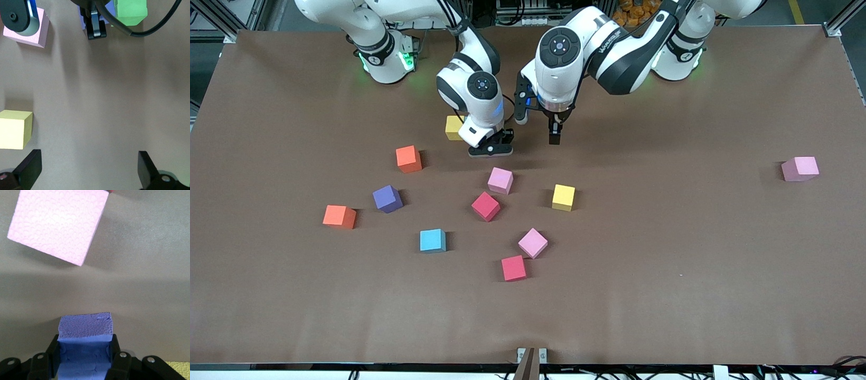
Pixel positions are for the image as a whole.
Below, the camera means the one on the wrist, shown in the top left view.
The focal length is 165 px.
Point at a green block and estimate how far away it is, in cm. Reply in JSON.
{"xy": [131, 8], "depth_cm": 30.9}
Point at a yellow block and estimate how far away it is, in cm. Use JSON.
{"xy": [10, 129], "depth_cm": 30.6}
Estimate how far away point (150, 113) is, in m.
0.41
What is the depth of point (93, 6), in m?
0.18
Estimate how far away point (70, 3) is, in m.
0.34
